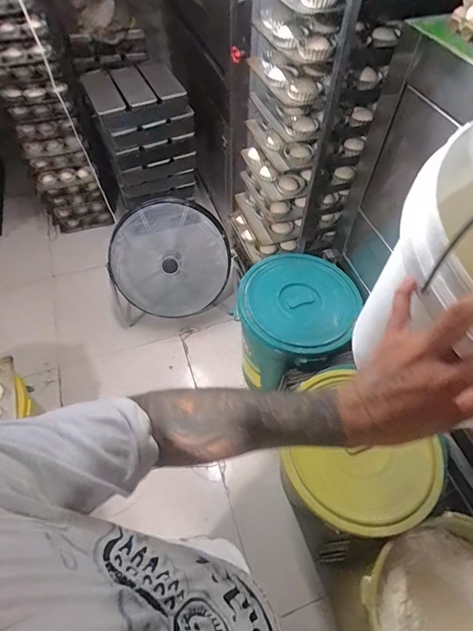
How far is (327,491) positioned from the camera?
3.242ft

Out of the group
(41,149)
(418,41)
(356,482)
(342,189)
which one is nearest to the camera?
(418,41)

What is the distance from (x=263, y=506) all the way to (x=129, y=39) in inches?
94.69

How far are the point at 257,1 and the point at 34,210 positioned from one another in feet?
5.552

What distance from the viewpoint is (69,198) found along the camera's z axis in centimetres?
210.7

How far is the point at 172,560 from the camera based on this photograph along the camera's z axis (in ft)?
1.142

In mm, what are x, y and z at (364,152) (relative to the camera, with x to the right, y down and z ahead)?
(391, -497, 1094)

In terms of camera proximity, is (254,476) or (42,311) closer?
(254,476)

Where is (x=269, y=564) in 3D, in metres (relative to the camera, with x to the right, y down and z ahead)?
(0.117, 0.898, 1.294)

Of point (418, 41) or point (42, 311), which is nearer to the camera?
point (418, 41)

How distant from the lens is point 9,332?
74.53 inches

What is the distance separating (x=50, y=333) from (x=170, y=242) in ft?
2.761

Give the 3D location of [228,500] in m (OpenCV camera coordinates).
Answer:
(-0.031, 0.726, 1.413)

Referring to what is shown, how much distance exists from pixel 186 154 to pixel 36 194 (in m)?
0.916

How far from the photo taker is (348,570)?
1220 millimetres

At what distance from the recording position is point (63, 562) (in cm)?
24.0

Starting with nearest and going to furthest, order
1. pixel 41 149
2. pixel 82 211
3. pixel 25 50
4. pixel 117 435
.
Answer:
pixel 117 435 → pixel 25 50 → pixel 41 149 → pixel 82 211

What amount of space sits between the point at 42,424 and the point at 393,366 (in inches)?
12.21

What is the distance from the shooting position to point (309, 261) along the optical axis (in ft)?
4.573

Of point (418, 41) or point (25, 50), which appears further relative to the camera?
point (25, 50)

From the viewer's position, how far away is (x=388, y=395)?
295 millimetres

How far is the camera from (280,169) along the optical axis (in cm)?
118.7

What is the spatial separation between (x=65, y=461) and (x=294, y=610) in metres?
1.315
